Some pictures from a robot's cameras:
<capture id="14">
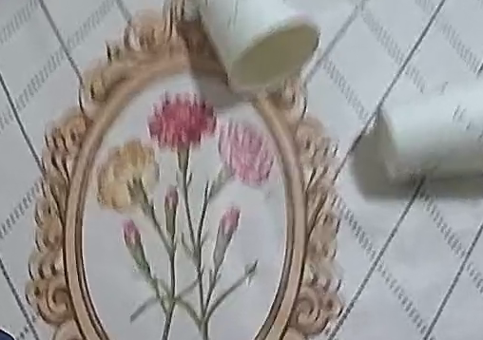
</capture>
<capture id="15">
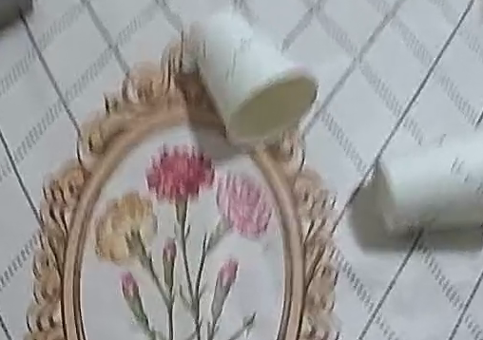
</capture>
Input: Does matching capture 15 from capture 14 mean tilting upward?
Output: Yes.
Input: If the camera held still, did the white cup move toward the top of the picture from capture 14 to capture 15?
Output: No.
